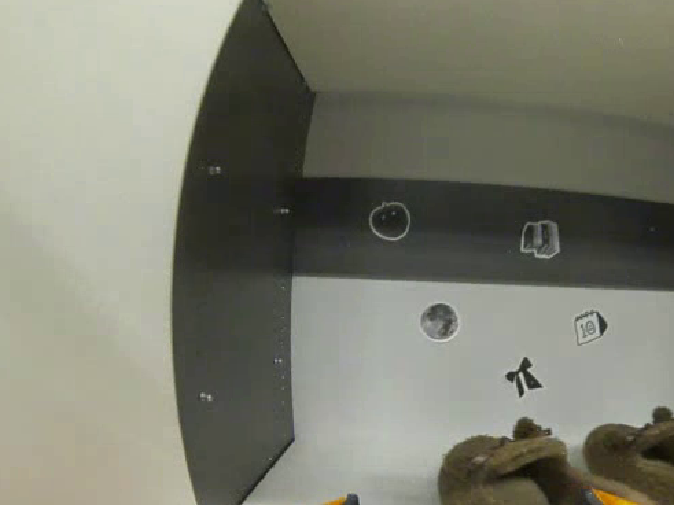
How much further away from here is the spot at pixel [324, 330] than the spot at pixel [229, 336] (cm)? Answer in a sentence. I'd say 15.5 cm.
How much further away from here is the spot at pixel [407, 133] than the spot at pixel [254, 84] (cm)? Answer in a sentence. I'd say 14.7 cm.
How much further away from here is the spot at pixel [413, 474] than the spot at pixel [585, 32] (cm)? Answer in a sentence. I'd say 8.5 cm.
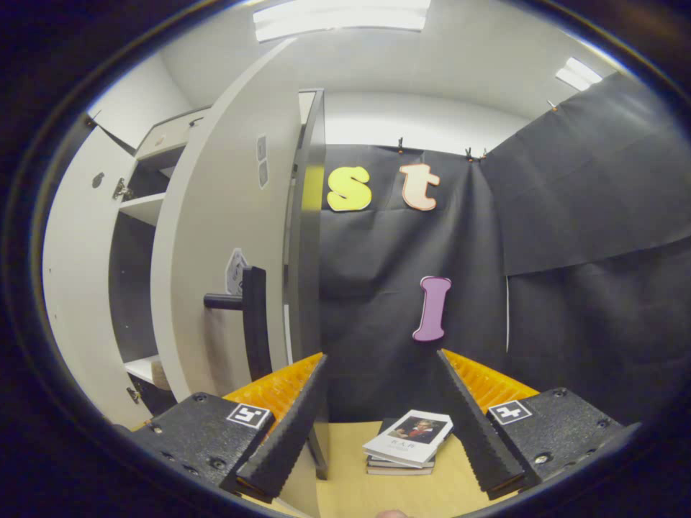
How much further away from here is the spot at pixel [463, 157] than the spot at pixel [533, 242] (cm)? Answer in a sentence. I'd say 29.8 cm.
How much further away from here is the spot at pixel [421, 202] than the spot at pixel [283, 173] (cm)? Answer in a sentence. I'd say 58.4 cm.
